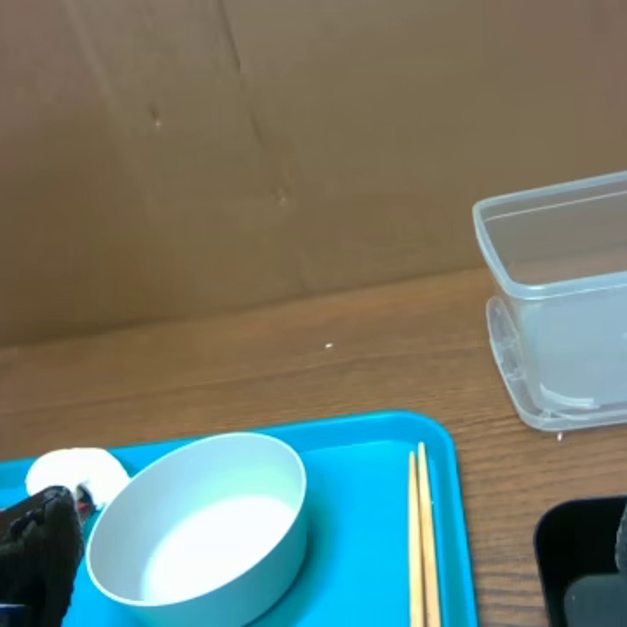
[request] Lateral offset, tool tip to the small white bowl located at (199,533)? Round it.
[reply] 9 centimeters to the left
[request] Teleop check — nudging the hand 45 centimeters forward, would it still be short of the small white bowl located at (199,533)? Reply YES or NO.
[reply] NO
